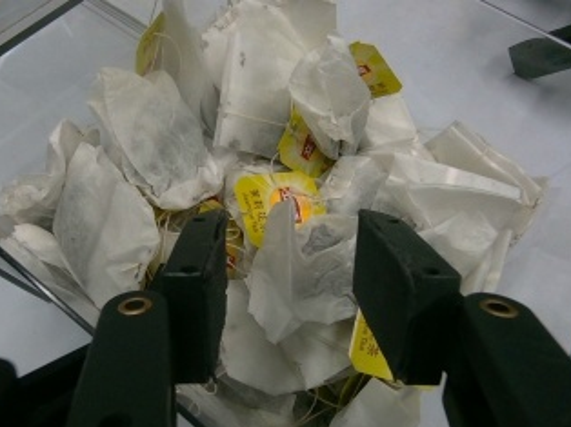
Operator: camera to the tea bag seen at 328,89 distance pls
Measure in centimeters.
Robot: 12.7 cm.
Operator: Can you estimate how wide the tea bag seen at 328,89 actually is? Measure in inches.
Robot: 0.9 in.
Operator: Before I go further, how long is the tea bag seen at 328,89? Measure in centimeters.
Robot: 3.7 cm.
